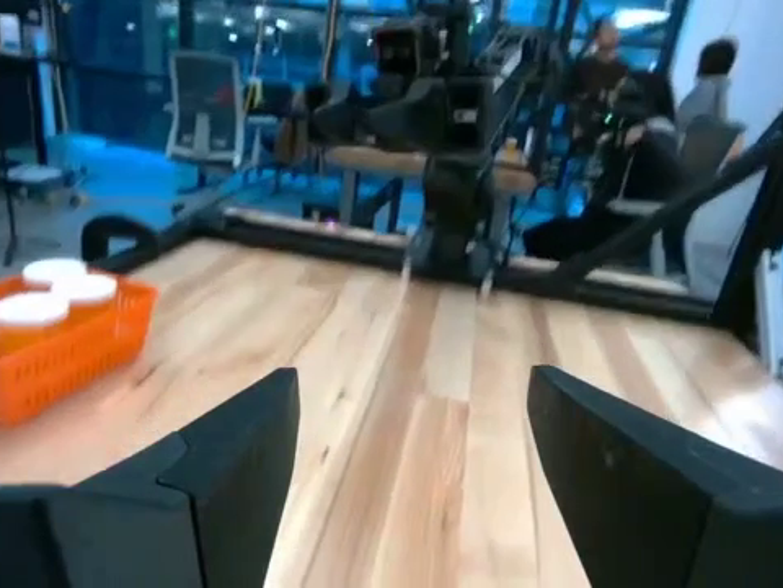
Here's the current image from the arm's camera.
Forward distance along the gripper's axis, fingertips to the white cap seen at (31,309) in metres? Leave out the unit.
Answer:
0.233
How far away along the pointing direction is the basket seen at (2,389) from the gripper fingertips in metres? Leave out the unit.
Answer:
0.188
Tell me whether the white cap seen at (31,309) is left or right of the end effector.
Answer:
left
Tell me which way, left or right, the TCP should go for the basket seen at (2,389).
Answer:
left
